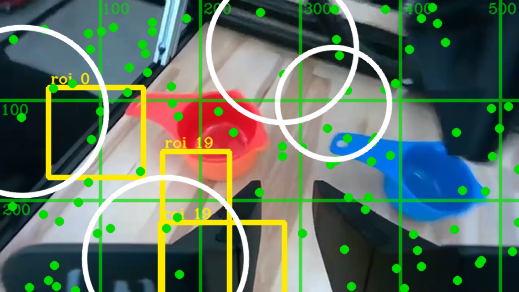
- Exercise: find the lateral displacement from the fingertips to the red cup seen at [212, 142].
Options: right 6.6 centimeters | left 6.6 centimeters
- left 6.6 centimeters
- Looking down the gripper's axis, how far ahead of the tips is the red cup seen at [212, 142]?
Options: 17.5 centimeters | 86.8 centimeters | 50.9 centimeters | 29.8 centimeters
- 17.5 centimeters
